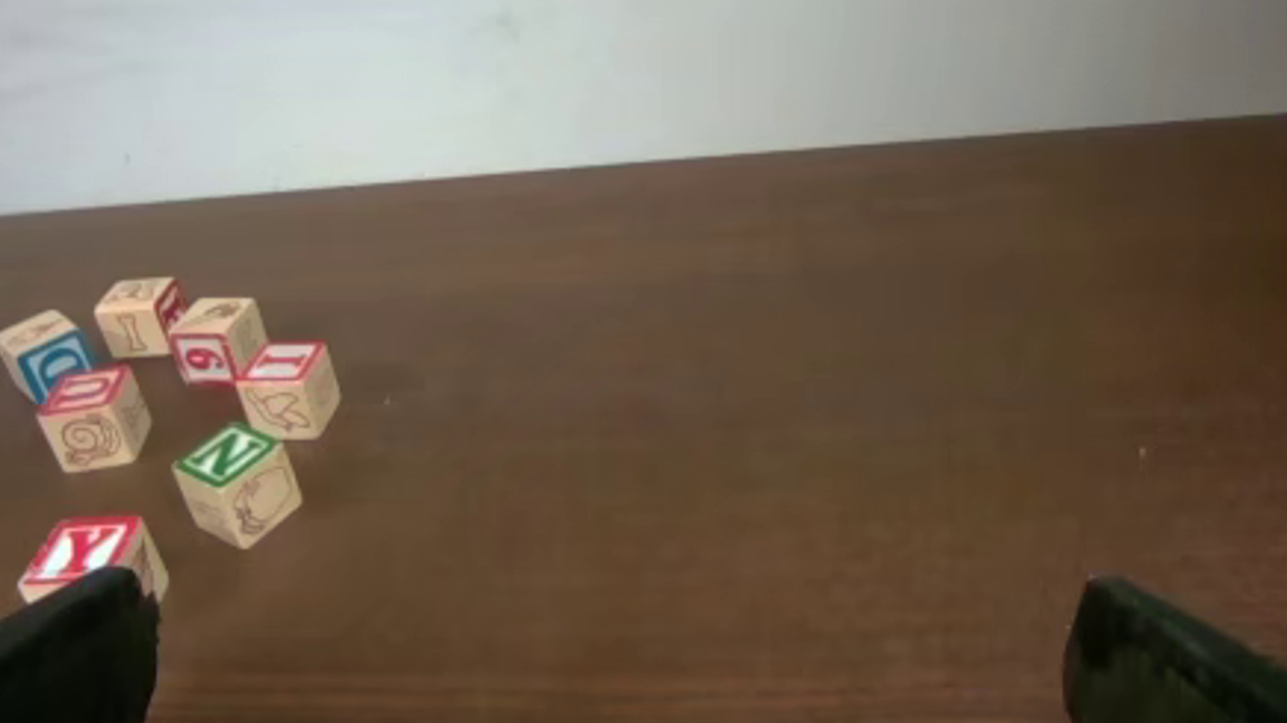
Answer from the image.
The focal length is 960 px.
More than 0.82 inches wide: is that true of the butterfly block at (237, 479)? Yes.
distance from camera to the butterfly block at (237, 479)? Approx. 14 inches.
